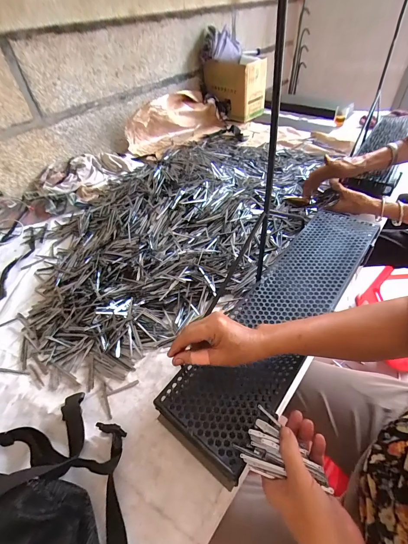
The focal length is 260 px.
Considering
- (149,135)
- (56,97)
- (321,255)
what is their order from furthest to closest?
1. (149,135)
2. (56,97)
3. (321,255)

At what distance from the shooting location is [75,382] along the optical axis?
0.471m

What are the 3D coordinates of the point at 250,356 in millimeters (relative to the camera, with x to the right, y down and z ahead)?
(62, 113, 347)

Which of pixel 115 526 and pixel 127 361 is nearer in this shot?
pixel 115 526

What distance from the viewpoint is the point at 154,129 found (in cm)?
118.3

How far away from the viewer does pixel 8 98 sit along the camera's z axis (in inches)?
32.77

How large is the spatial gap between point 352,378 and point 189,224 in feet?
1.590

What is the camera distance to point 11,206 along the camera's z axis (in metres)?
0.847

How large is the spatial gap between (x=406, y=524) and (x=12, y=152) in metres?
1.271

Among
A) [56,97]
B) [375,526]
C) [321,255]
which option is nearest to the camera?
[375,526]

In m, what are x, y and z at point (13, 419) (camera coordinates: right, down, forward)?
(-0.318, 0.247, 0.430)

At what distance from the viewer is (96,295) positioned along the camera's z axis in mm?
555

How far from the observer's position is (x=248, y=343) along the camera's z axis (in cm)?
34.6

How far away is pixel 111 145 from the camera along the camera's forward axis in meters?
1.161

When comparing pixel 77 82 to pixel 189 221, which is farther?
pixel 77 82

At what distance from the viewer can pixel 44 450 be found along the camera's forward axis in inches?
14.38

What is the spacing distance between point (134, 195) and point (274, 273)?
42.8cm

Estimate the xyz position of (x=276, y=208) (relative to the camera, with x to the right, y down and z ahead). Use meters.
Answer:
(0.214, -0.188, 0.764)

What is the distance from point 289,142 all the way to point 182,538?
132.3cm

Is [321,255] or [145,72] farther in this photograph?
[145,72]

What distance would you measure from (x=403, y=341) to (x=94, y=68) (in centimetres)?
128.4

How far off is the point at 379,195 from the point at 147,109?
915 millimetres

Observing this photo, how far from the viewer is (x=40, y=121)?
36.49 inches
